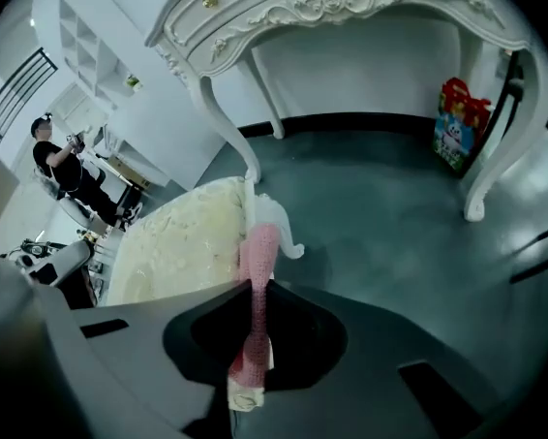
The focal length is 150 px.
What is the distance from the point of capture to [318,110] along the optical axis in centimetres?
66.8

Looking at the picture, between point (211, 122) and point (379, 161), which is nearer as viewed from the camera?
point (211, 122)

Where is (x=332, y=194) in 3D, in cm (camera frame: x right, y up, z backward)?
(24.2, 10.1, -57.8)

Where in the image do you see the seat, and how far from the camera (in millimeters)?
(183, 243), 137 millimeters

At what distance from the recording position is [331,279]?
44.9 centimetres

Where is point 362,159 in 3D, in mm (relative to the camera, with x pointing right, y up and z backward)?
(409, 267, -587)

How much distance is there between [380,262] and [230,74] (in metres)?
1.144

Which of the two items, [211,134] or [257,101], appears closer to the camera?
[257,101]

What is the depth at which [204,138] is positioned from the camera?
0.987 m

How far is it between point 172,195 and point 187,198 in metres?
1.258

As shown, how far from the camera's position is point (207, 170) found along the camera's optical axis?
3.473 ft

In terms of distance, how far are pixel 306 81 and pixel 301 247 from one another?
768 millimetres

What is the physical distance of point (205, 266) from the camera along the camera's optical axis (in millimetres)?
118

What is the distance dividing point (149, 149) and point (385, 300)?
4.442 feet

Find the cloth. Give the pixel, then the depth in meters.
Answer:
(257, 257), 0.104 meters

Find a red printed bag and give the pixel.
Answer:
(458, 122)

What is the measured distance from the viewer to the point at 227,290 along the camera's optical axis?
0.084 metres

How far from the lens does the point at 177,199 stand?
7.27 inches

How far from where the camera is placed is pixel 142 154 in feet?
2.139

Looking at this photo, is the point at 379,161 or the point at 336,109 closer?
the point at 379,161
